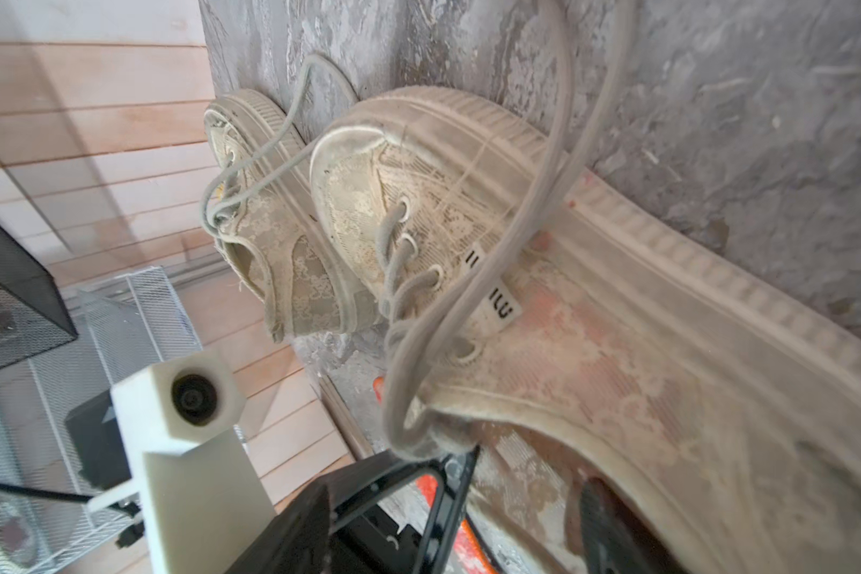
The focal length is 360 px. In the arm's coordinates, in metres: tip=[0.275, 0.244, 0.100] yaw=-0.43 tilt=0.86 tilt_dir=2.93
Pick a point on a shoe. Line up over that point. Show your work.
Shoe: pixel (272, 244)
Where the gripper would land: (627, 341)
Error right in the image ≈ -0.206 m
Error up in the image ≈ -0.018 m (measured in the arm's xy plane; from this camera angle, the point appears above the landing spot)
Image right, in the arm's axes = (cos(yaw), sin(yaw)) = (cos(-0.43), sin(-0.43)) = (0.909, -0.417)
Image up, in the arm's axes = (-sin(yaw), cos(yaw)) = (0.417, 0.909)
Move = error right · image right + error up · image up = -0.206 · (0.909, -0.417) + (-0.018) · (0.417, 0.909) = (-0.195, 0.070) m
New position = tip + move = (0.275, 0.244) + (-0.195, 0.070) = (0.080, 0.314) m
Length of the move = √((-0.195)² + 0.070²) = 0.207 m
Lined up before the move (within 0.02 m)? 0.207 ≥ 0.02, so no
